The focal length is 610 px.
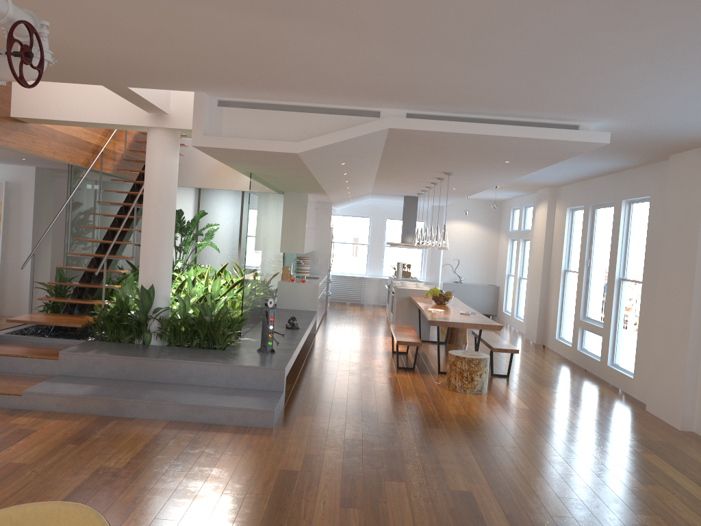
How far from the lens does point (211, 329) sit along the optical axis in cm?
612

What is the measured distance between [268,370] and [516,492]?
2.47m

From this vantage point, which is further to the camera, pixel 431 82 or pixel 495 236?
pixel 495 236

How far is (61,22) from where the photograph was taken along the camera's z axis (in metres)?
3.44

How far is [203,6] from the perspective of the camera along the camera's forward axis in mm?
3031

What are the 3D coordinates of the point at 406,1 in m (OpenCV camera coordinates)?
(0.26, -1.20, 2.79)

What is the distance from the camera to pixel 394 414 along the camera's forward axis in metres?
5.64

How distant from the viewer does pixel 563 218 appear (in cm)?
992

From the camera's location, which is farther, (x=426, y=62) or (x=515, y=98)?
(x=515, y=98)

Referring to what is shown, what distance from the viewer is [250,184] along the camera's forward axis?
6917 millimetres

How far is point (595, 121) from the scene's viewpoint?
500 cm

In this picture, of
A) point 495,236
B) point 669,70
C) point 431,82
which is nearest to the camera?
point 669,70

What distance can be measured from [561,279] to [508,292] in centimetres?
358

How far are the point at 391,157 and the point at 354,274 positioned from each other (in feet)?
27.8

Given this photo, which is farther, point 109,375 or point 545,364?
point 545,364

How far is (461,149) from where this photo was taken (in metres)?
5.83

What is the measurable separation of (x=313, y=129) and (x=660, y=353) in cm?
423

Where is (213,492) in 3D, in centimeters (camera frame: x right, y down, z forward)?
(-84, 140, 371)

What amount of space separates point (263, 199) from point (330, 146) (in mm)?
2933

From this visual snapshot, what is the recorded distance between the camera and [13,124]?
20.3 ft

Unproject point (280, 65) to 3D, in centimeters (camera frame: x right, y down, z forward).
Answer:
(-46, -130, 400)

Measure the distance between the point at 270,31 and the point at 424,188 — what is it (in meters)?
7.06

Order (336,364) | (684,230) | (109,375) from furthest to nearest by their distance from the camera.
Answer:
(336,364) > (684,230) > (109,375)
